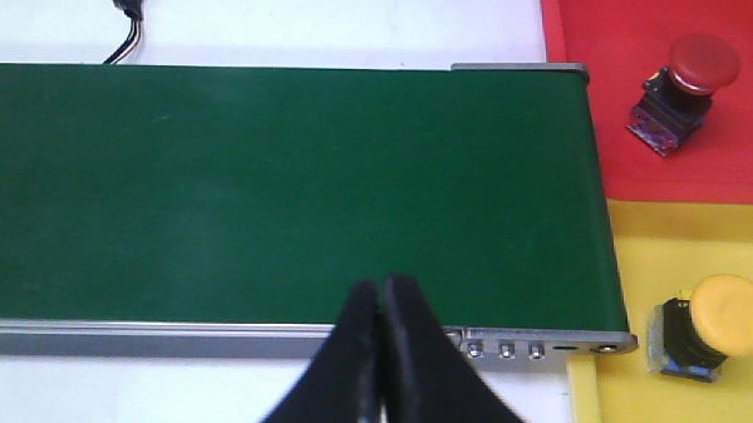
Would the gripper have to move left or right to meet the red button @ (704,63)?
[A] left [B] right
Answer: [B] right
How far should the hand move laterally to line up with the yellow button @ (736,318)?
[A] right: 6.1 inches [B] left: 6.1 inches
Answer: [A] right: 6.1 inches
Tell me the distance between the camera and the red button @ (704,63).
[A] 24.4 inches [B] 7.7 inches [C] 13.7 inches
Answer: [C] 13.7 inches
I need the approach-axis distance from the fingertips to the yellow button @ (736,318).
[A] 1.3 inches [B] 10.9 inches [C] 5.4 inches [D] 2.7 inches
Answer: [C] 5.4 inches
